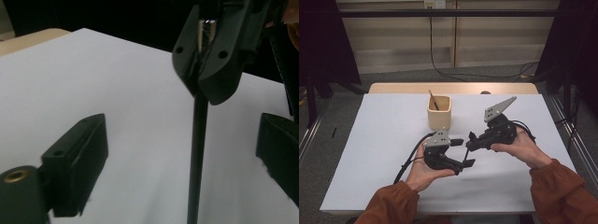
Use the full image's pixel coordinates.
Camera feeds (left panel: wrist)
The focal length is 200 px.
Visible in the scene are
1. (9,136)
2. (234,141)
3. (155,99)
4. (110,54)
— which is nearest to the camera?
(9,136)

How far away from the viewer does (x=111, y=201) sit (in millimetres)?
187

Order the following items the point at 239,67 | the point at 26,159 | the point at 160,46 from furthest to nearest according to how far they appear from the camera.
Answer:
the point at 160,46 > the point at 26,159 > the point at 239,67

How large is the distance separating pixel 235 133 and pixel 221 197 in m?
0.108

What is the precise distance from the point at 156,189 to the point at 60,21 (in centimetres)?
138.4

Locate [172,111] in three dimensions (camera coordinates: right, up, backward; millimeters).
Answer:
(34, 1, -300)

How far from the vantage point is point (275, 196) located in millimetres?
204

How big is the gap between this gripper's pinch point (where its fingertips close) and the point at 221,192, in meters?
0.130

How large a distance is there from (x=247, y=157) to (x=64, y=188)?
233 millimetres

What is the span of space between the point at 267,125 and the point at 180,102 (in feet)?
0.768

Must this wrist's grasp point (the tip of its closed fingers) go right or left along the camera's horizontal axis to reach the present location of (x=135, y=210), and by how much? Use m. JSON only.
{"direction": "left", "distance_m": 0.029}

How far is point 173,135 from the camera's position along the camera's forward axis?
260 mm

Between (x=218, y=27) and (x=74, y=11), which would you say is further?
(x=74, y=11)

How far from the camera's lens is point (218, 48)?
0.211 feet

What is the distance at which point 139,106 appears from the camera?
301 mm

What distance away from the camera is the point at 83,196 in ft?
0.242

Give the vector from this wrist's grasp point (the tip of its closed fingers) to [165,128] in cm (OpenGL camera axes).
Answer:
(0.5, -1.4, -15.8)

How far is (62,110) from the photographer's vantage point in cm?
27.7

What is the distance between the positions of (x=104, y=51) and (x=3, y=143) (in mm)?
274

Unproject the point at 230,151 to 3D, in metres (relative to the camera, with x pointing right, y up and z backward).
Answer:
(0.102, -0.050, -0.248)

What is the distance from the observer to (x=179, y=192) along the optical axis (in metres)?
0.199

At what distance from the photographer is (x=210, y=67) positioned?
6.1 centimetres

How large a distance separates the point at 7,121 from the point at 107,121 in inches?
4.56

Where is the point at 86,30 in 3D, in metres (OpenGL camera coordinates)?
(-0.159, 0.207, -0.524)

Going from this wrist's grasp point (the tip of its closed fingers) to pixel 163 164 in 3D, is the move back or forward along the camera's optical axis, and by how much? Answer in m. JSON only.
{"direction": "forward", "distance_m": 0.110}

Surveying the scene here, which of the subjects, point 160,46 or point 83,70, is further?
point 160,46

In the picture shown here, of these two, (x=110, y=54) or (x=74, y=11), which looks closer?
(x=110, y=54)
